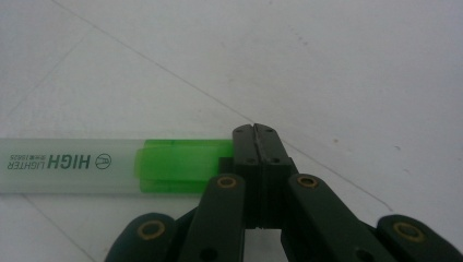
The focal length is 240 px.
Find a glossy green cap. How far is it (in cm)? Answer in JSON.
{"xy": [176, 163], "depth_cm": 8.8}
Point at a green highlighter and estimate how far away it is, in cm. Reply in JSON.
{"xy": [47, 166], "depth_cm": 10.6}
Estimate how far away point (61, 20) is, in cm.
14.7
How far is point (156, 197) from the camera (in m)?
0.108
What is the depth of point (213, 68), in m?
0.131
